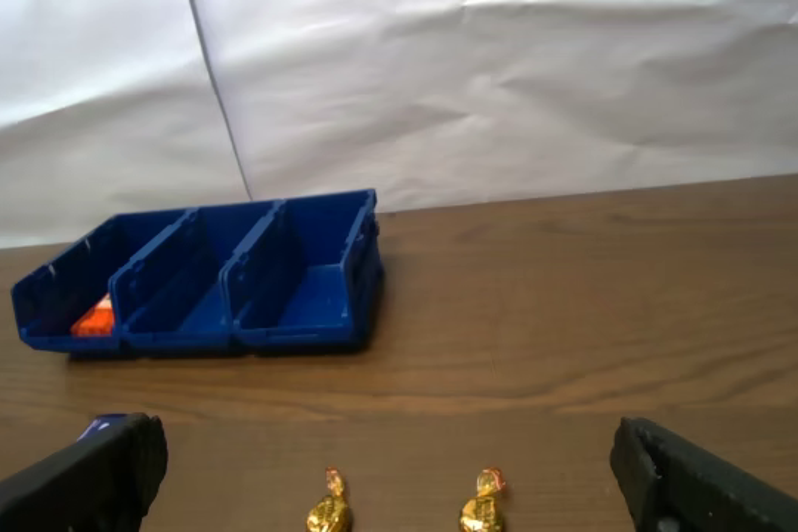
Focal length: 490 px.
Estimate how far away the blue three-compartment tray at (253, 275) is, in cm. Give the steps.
Physical size: about 31.8 cm
Edge pixels: (14, 302), (382, 266)
Size in pixels = sqrt((382 - 14)^2 + (302 - 266)^2) = 370 px
Depth = focal length * physical size / size in pixels = 490 * 31.8 / 370 = 42.1 cm
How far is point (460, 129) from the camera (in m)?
0.56
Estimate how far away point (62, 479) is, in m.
0.07
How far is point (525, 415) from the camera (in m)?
0.31
